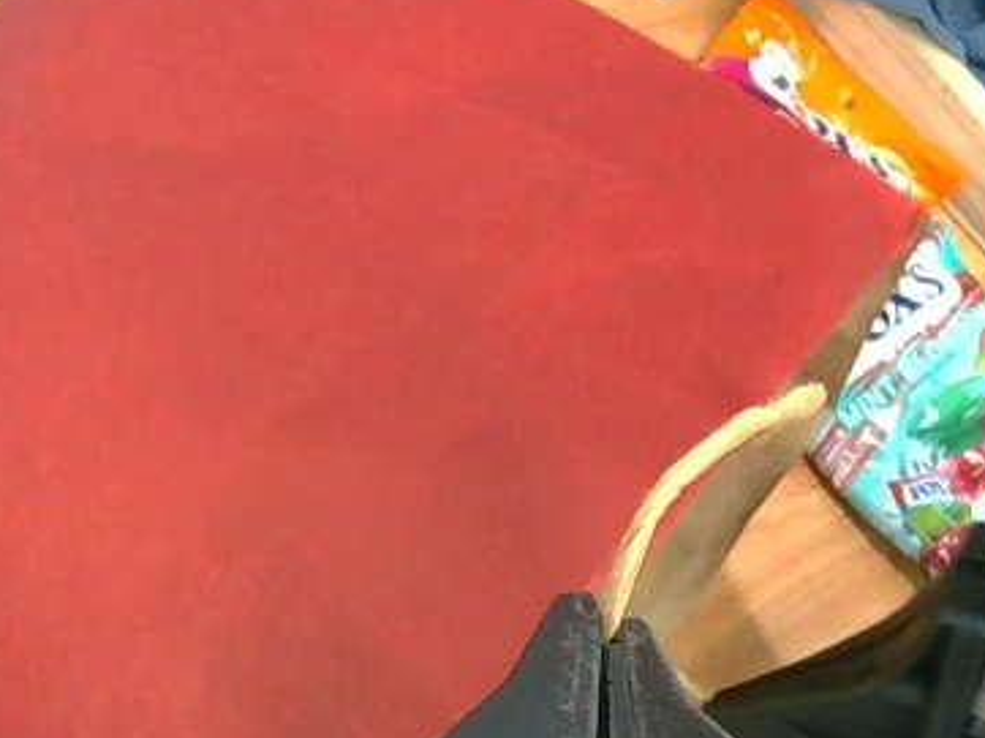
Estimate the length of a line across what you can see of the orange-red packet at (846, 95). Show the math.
Actual span ≈ 12.9 cm
Edges: (729, 23), (956, 163)
Span in the image = √((956 - 729)² + (163 - 23)²) = 267 px
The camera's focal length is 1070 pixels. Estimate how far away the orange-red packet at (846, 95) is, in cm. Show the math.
Distance = focal length · actual span / span in the image = 1070 · 12.9 / 267 = 51.7 cm
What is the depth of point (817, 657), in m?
0.35
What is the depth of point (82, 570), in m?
0.21
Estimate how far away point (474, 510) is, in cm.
22.2
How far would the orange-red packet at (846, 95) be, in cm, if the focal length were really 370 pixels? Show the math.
Distance = focal length · actual span / span in the image = 370 · 12.9 / 267 = 17.9 cm
